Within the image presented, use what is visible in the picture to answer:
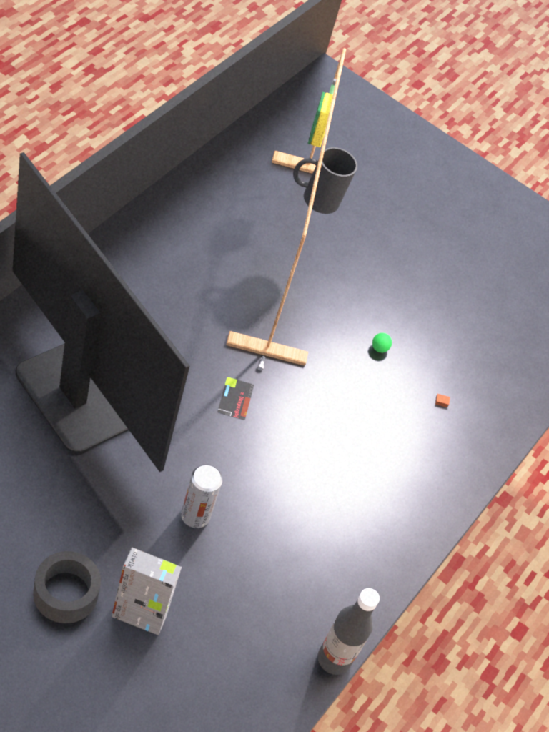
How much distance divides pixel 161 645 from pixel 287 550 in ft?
0.96

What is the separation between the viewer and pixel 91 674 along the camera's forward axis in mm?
2108

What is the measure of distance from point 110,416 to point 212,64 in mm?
2340

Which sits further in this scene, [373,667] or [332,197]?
[373,667]

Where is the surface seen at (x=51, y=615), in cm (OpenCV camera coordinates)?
(-36.3, 40.7, 213.6)

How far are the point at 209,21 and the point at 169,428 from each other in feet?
9.05

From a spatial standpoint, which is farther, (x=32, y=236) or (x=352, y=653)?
(x=32, y=236)

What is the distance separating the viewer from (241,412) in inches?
97.13

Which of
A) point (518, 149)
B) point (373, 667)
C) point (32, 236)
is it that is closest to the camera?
point (32, 236)

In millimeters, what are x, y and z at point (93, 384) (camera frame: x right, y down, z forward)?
(-336, 34, 2427)

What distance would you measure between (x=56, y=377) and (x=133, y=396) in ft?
0.86

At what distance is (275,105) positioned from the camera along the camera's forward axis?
2.99m

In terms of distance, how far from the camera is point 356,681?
322.3cm

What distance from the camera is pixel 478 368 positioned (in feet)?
8.69

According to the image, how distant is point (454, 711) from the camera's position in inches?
127.09

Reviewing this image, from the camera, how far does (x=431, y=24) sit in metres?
4.82

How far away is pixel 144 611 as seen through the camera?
212.1cm
